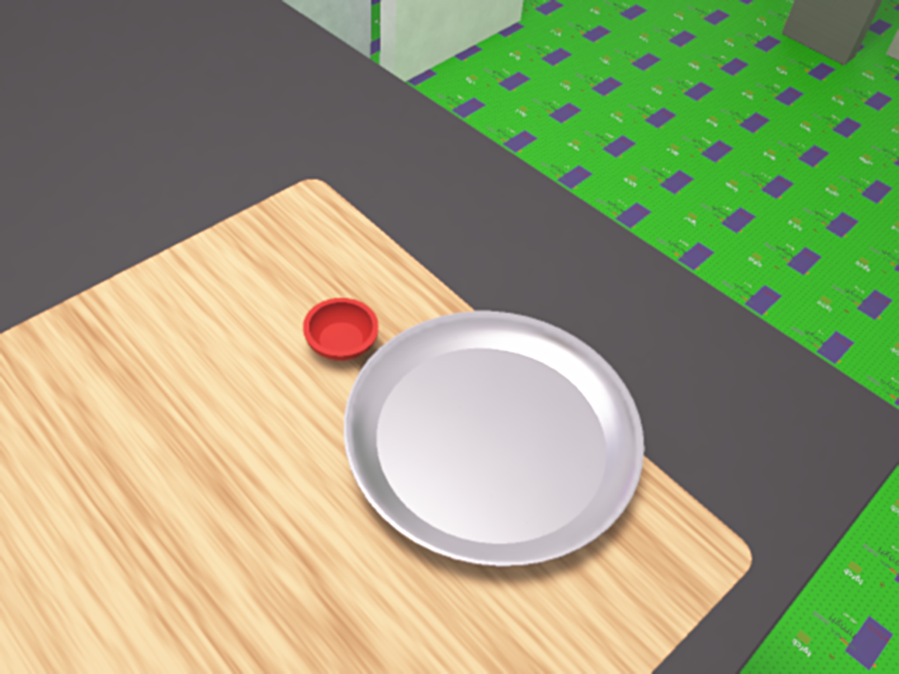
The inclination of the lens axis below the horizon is 51 degrees.
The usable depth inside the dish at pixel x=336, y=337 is 0.015 m.
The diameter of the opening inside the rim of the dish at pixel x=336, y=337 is 0.046 m.
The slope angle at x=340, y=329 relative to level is 2 degrees.
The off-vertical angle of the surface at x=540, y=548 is 66 degrees.
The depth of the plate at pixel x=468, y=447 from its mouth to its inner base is 0.016 m.
